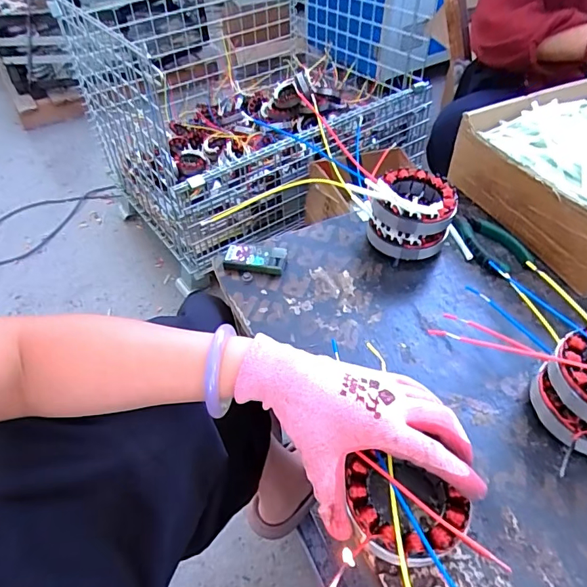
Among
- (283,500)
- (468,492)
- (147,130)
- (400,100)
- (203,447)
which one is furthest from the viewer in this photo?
(400,100)

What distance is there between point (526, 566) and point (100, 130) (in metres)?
1.487

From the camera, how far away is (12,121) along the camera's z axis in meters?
2.031

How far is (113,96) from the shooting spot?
1.203 metres

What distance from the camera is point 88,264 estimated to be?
138.3 cm

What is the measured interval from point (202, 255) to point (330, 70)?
740mm

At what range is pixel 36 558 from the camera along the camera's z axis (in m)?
0.330

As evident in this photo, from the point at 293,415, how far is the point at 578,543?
22.3 centimetres

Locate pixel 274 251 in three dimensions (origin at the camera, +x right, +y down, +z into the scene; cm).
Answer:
(-2.1, -4.6, 51.0)

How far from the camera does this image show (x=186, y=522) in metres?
0.397

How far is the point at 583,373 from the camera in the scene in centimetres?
35.2

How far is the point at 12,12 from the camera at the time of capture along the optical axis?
6.211 ft

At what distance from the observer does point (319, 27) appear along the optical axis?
4.822 feet

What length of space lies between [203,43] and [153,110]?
74.4 centimetres

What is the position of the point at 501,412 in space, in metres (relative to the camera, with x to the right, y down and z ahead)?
(0.177, 0.102, 0.398)

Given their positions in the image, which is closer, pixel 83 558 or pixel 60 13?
pixel 83 558

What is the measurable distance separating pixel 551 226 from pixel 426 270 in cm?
12.9

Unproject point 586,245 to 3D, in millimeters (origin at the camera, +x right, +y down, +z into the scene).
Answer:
(283, -46, 458)

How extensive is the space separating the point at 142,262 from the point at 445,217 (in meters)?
1.096

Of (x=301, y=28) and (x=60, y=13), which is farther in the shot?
(x=301, y=28)

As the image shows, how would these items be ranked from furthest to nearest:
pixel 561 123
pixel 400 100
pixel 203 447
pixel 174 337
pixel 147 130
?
pixel 400 100 → pixel 147 130 → pixel 561 123 → pixel 203 447 → pixel 174 337

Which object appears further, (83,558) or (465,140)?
(465,140)

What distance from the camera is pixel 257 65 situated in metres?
1.722
